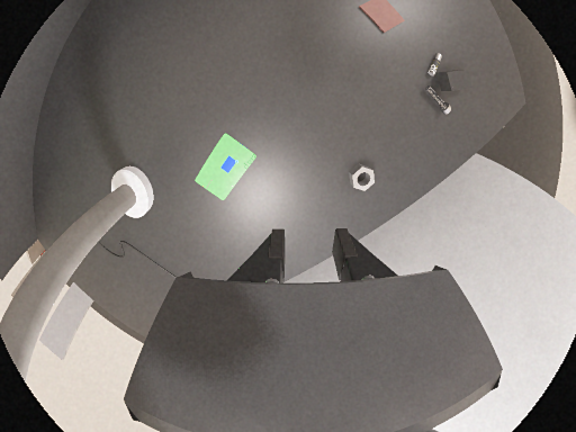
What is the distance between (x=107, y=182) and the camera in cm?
24.7

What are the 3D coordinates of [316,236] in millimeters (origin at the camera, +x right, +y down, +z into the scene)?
(48, 35, 320)

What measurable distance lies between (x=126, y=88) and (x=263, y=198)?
0.288 m

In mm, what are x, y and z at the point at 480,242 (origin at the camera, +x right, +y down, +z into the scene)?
(531, 73, 340)

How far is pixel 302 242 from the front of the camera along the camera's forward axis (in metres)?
0.325

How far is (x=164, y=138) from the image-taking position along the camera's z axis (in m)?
0.224

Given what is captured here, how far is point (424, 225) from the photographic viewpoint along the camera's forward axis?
1.723 feet

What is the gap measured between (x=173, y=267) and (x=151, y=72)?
1.197ft

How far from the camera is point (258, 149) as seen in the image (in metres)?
0.243

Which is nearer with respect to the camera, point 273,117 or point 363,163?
point 273,117

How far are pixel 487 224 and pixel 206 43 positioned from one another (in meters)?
0.749

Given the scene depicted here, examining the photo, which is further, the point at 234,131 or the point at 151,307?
the point at 151,307

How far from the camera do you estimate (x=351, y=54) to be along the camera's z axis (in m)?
0.177

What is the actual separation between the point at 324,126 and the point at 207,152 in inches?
6.33

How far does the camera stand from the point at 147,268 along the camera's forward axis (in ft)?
1.177

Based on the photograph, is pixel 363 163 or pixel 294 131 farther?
pixel 363 163

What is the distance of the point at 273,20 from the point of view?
0.152m
